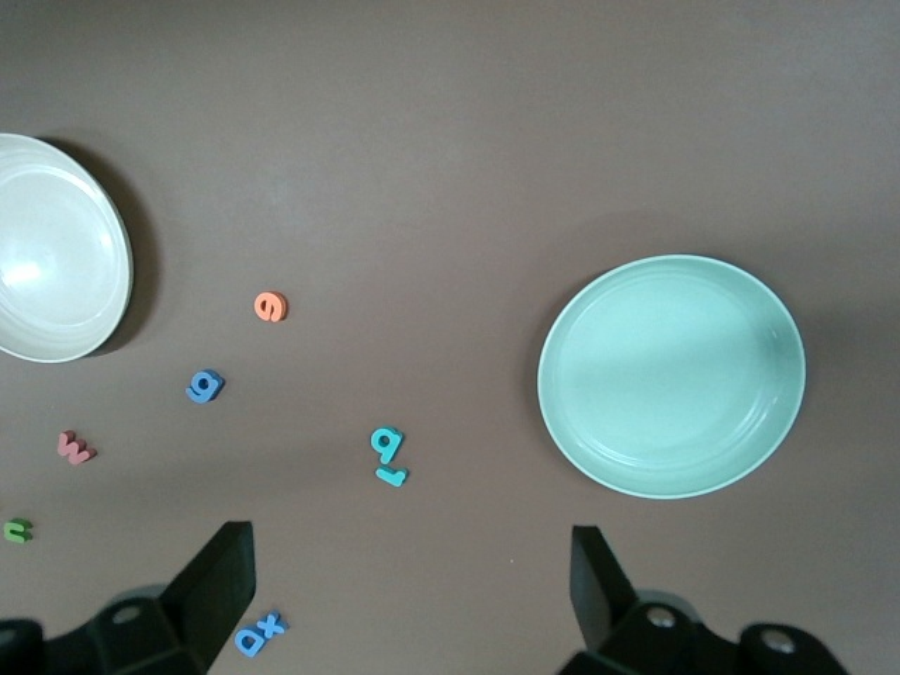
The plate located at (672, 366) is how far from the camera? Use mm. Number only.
436
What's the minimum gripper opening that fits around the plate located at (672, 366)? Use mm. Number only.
197
